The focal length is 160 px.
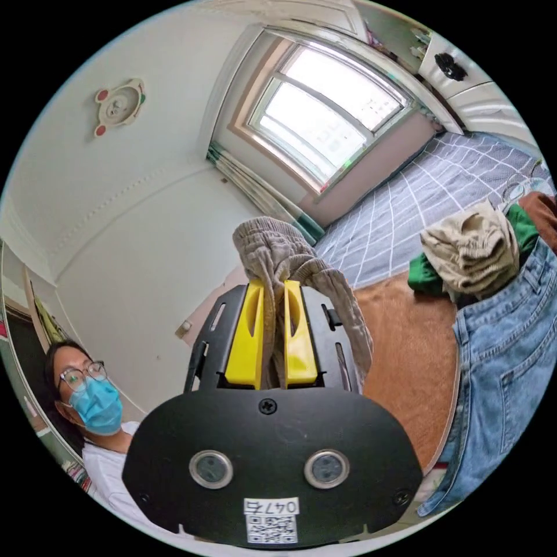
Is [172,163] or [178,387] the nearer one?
[178,387]

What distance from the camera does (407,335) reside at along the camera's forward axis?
335 mm

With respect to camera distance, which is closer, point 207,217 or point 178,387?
point 178,387

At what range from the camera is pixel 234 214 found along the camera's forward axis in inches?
83.05

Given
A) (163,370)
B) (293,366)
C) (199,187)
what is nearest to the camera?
(293,366)

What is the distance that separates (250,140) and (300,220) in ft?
4.334

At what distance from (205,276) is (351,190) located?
6.334 feet

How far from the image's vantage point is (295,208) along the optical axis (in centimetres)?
201.6

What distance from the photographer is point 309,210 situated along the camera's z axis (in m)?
2.081

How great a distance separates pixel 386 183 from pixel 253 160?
1.740 meters

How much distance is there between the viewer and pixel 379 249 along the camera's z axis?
74.8cm

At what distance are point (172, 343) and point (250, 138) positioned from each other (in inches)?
103.80

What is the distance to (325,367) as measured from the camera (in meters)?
0.063

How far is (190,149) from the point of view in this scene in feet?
5.716

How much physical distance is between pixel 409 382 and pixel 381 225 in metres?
0.932

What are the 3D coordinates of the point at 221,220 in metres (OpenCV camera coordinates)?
(-0.781, -0.826, 1.990)

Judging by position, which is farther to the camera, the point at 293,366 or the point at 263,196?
the point at 263,196

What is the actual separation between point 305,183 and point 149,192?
208.5cm

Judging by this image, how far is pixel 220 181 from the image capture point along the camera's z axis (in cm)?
215.0

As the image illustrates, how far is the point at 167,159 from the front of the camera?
1.606 m

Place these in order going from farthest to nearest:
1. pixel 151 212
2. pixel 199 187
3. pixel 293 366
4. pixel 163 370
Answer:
1. pixel 199 187
2. pixel 151 212
3. pixel 163 370
4. pixel 293 366

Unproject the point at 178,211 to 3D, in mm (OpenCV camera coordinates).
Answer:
(-1297, -909, 1739)

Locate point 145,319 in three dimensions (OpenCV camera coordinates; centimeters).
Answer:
(-137.0, 37.4, 130.3)
